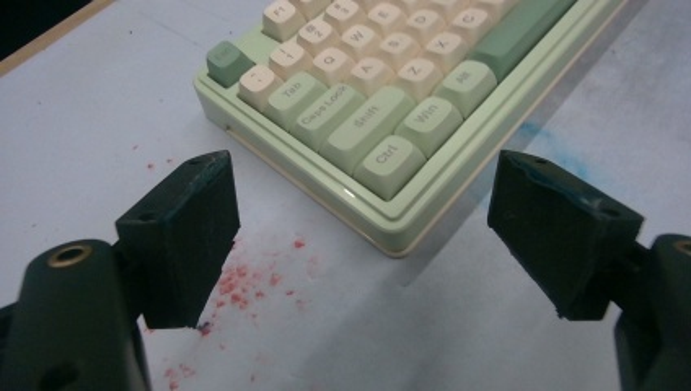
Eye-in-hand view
1. Seen from the camera, is the motion left or right when the hand shifts sideways from where the Ctrl key at pixel (x=395, y=160) is to where the green space bar is?
right
2. In 'from the camera, the Ctrl key at pixel (x=395, y=160) is on the ___ of the green space bar', which option is correct, left or right?
left
3. In OpenGL-style texture coordinates with v = 0 at the bottom of the image, which has the smaller v, the Ctrl key at pixel (x=395, y=160) or the green space bar?
the Ctrl key
